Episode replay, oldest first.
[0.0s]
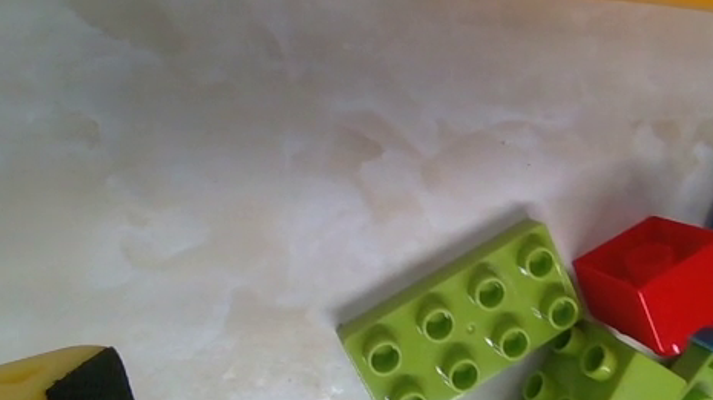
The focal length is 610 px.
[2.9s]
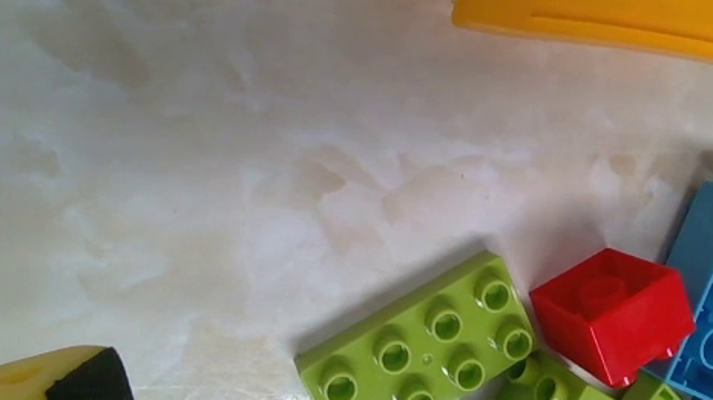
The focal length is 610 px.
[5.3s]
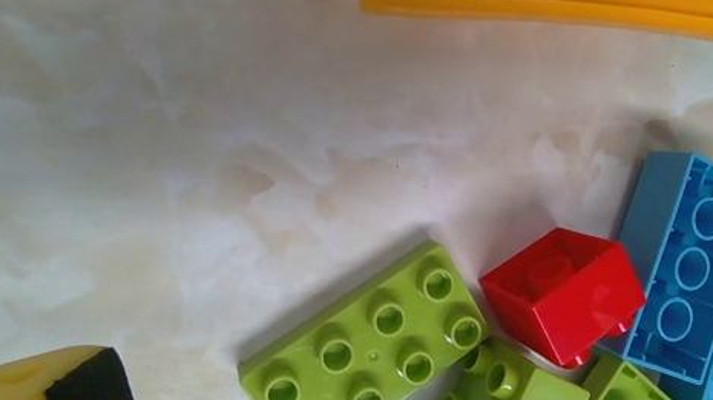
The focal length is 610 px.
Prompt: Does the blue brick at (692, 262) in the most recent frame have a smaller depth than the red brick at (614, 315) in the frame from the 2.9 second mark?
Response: No.

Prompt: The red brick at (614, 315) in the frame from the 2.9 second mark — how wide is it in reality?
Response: Roughly 4.1 cm.

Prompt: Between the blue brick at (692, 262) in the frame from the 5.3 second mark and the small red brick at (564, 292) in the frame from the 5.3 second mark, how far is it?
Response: Roughly 5.4 cm.

